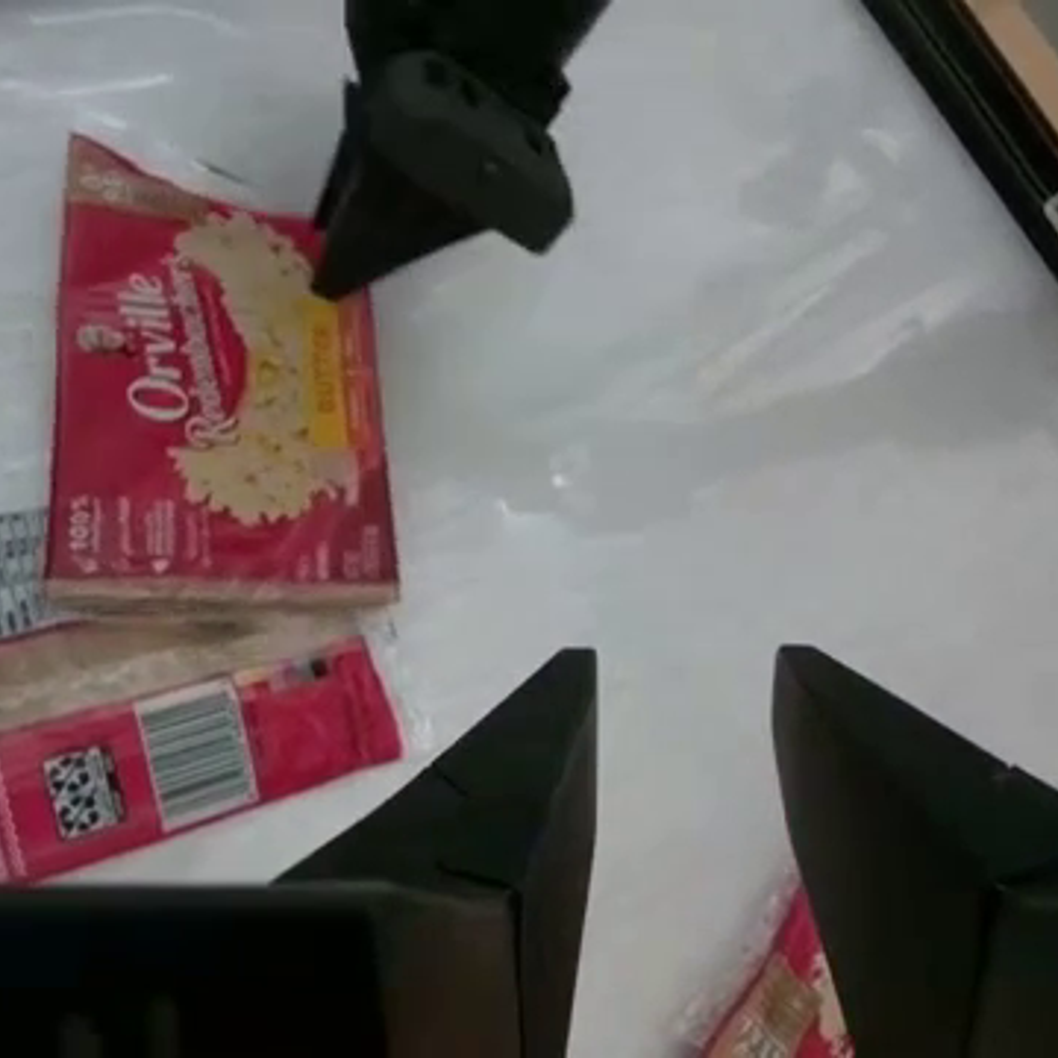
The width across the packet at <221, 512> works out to 9.8 cm.
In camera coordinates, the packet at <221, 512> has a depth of 29.6 cm.
